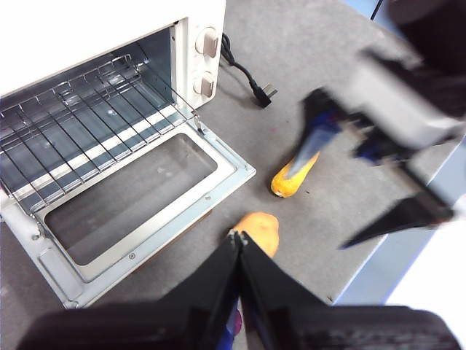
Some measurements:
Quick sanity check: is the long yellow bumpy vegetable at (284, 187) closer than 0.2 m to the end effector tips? No.
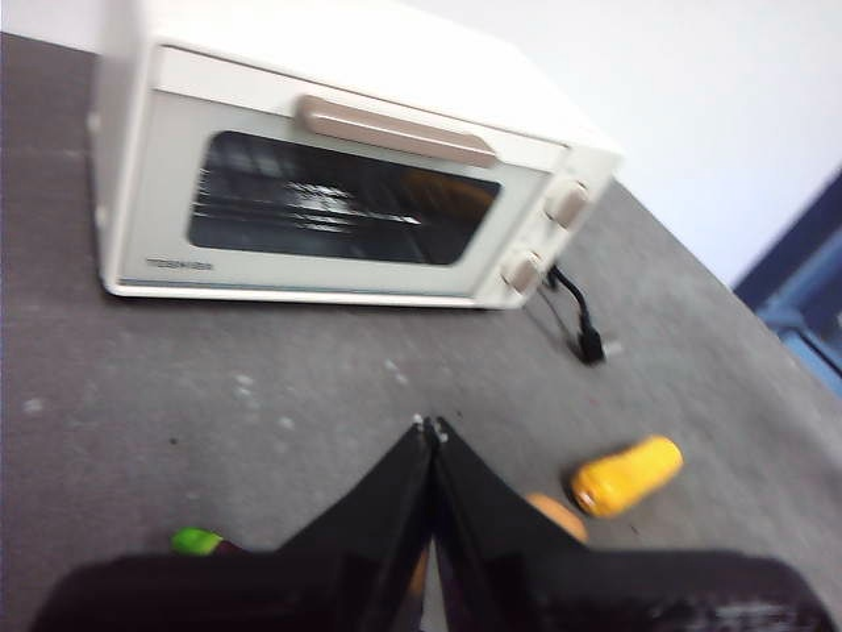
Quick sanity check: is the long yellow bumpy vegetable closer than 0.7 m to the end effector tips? Yes.
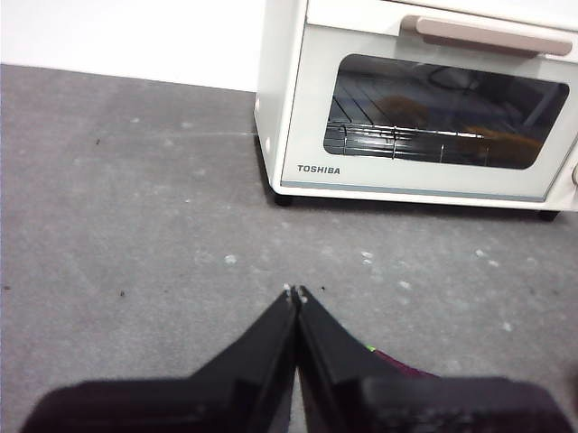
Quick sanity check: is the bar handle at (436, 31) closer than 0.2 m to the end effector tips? No.
